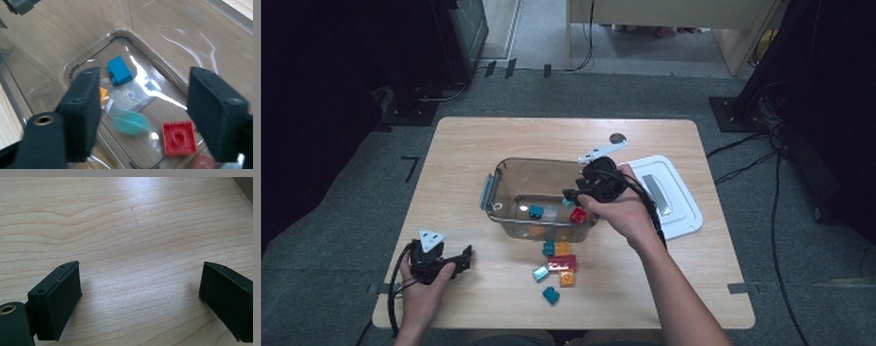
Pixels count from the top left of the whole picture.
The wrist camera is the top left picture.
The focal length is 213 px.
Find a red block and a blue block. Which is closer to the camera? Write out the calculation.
Red block: pixel (180, 138), depth ≈ 22.4 cm
Blue block: pixel (120, 70), depth ≈ 26.9 cm
Comparison: 22.4 < 26.9
Answer: red block
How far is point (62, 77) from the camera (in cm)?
30.0
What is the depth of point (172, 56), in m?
0.29
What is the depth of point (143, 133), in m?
0.25
